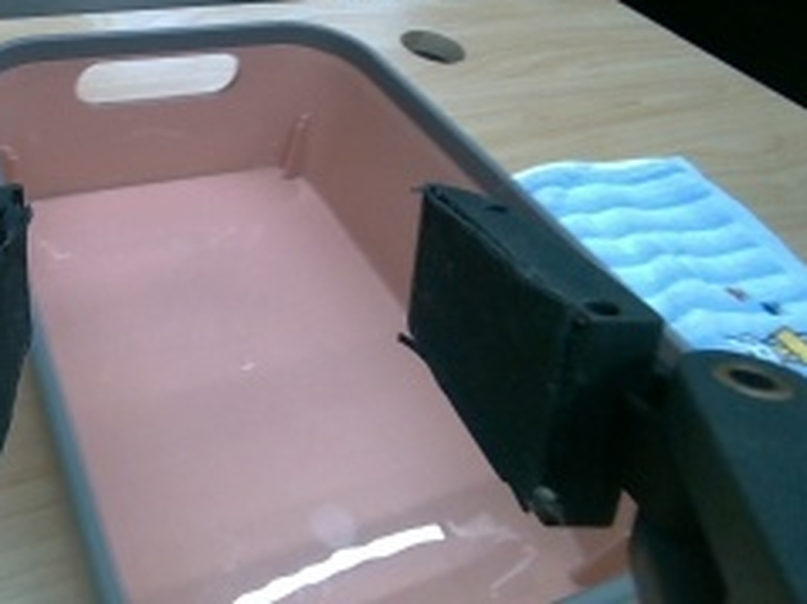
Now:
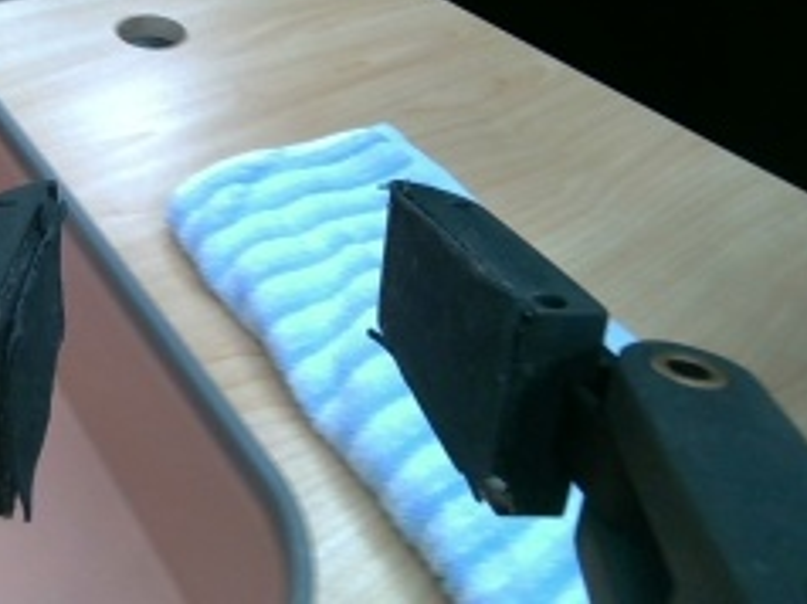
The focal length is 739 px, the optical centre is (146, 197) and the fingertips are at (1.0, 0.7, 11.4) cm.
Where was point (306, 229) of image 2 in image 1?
[619, 235]
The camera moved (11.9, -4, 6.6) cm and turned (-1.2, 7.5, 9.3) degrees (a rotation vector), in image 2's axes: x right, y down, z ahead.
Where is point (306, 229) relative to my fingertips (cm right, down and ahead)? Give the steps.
Same point in image 1: (619, 235)
Lens distortion: small
Without the rotation = (619, 235) rotated by (1.2, -7.5, -9.3) degrees = (492, 153)
Shift in x = 492 − 306 = 186 px
Pixels from centre = 492 − 146 = 346 px
Depth = (focal length × move right − pixels from centre × move ahead) ÷ shift = (739 × 11.9 − 346 × 6.6) ÷ 186 = (8794.1 − 2283.6) ÷ 186 = 6510.5 ÷ 186 = 35.0 cm
Right of the camera = (x − centre x) × depth ÷ focal length = (306 − 146) × 35.0 ÷ 739 = 7.6 cm
Down from the camera = (y − centre y) × depth ÷ focal length = (229 − 197) × 35.0 ÷ 739 = 1.5 cm
From the fingertips = (right, down, depth) − fingertips = (7.6, 1.5, 35.0) − (1.0, 0.7, 11.4) = (6.6, 0.8, 23.6) cm
Between the fingers? no
